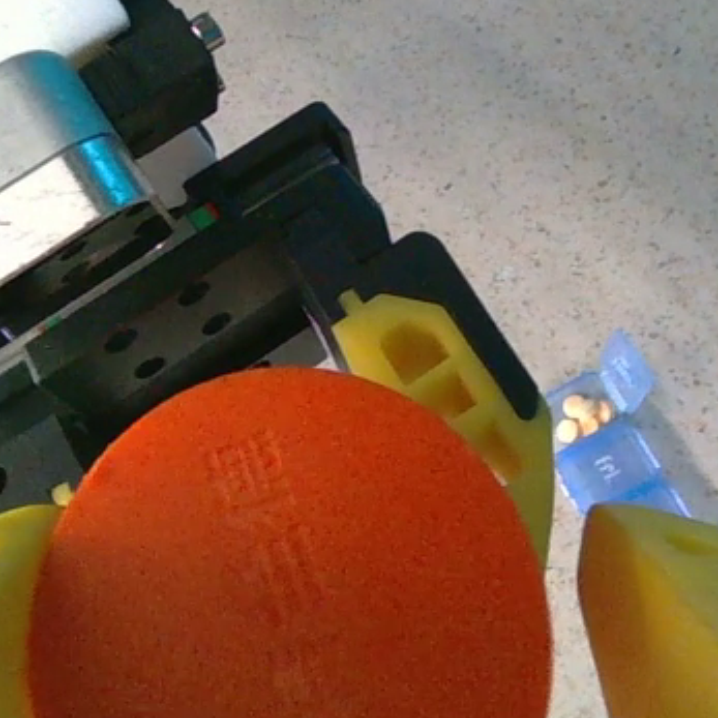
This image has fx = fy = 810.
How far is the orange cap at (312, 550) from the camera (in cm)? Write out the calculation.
True span ~ 4.6 cm
Opposite edges: (50, 550), (530, 550)
Span in pixels = 530 - 50 = 480 px
Distance from the camera = focal length * true span / span in pixels = 810 * 4.6 / 480 = 7.8 cm
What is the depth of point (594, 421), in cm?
37.7
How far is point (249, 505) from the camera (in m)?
0.077
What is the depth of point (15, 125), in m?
0.093
